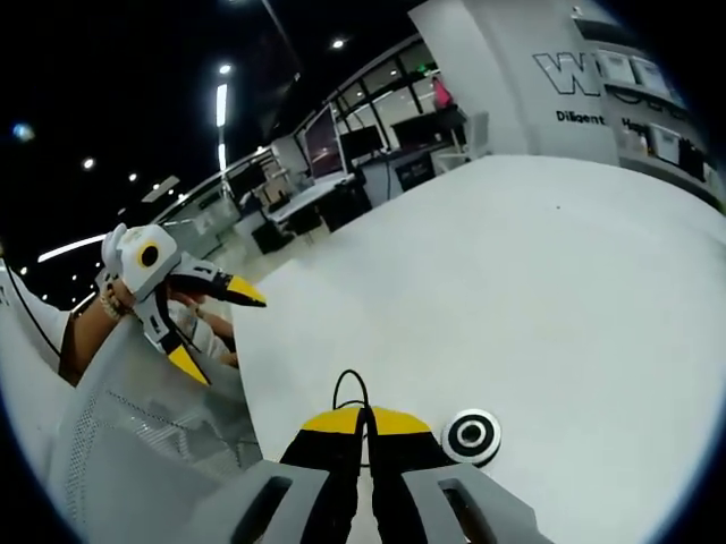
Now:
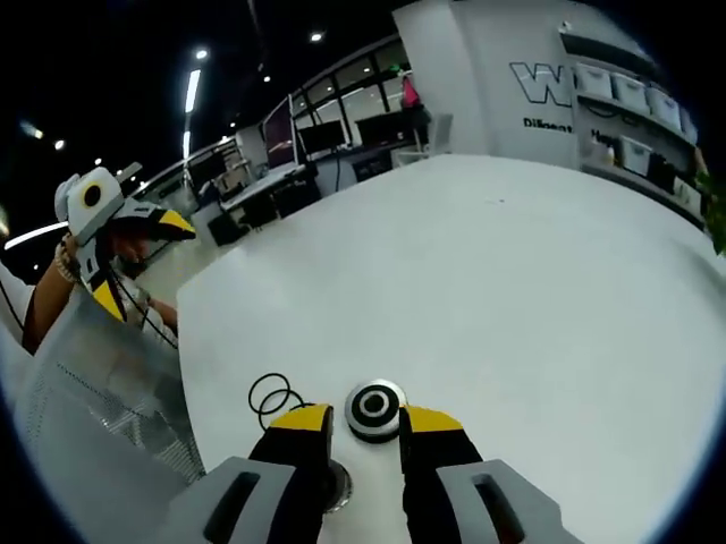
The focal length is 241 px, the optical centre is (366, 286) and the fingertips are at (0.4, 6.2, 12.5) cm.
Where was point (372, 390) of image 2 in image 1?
[468, 420]
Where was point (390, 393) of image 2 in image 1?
[486, 422]
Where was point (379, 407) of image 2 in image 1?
[476, 437]
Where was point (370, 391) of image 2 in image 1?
[466, 421]
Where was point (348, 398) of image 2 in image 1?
[445, 426]
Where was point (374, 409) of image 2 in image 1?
[472, 439]
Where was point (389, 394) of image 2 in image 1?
[485, 423]
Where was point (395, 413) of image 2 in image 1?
[491, 441]
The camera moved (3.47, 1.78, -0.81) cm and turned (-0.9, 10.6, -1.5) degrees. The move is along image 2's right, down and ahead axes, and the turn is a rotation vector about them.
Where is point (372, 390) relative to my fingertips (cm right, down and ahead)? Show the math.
In image 1: (468, 420)
Lens distortion: too large to triangulate
Estimated depth ≈ 15.1 cm
Right of the camera ≈ 0.4 cm
Down from the camera ≈ 7.0 cm
Offset = (right, down, depth) − fingertips = (0.4, 7.0, 15.1) − (0.4, 6.2, 12.5) = (0.0, 0.8, 2.6) cm
If I closed now, would that point be between the fingertips? no
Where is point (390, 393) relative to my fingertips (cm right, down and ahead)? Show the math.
In image 1: (486, 422)
Lens distortion: too large to triangulate
Estimated depth ≈ 14.6 cm
Right of the camera ≈ 1.6 cm
Down from the camera ≈ 7.0 cm
Offset = (right, down, depth) − fingertips = (1.6, 7.0, 14.6) − (0.4, 6.2, 12.5) = (1.2, 0.8, 2.1) cm
If I closed now, would that point be between the fingertips? no
